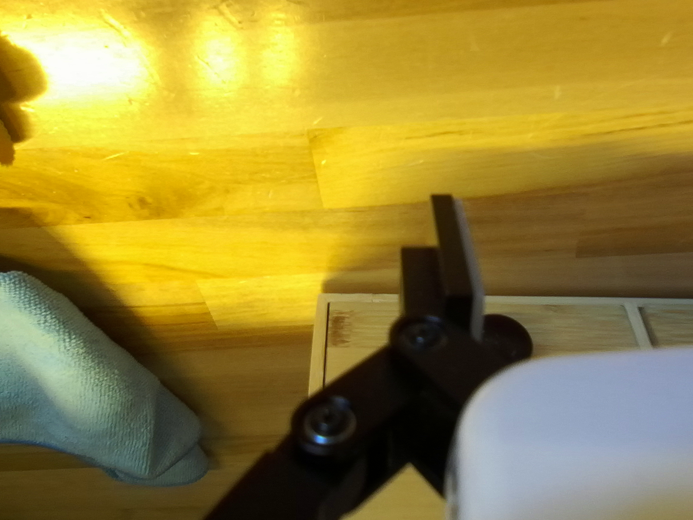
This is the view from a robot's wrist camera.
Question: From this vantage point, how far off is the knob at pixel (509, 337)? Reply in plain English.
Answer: About 27.8 cm.

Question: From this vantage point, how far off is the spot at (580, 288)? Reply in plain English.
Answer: About 32.4 cm.

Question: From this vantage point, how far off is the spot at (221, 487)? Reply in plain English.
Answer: About 53.8 cm.

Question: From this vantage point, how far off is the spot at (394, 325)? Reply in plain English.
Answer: About 10.4 cm.

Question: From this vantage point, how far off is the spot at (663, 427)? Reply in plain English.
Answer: About 6.7 cm.

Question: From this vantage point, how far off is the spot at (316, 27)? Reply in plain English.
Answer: About 21.7 cm.

